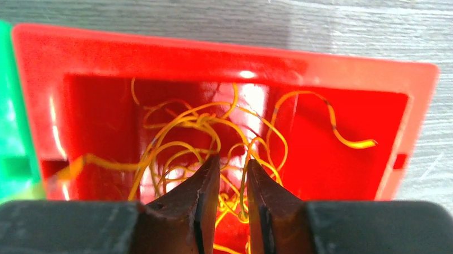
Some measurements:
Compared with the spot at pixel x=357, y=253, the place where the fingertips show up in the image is higher.
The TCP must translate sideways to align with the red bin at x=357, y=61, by 3.9 centimeters right.
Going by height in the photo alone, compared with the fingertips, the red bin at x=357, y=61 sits higher.
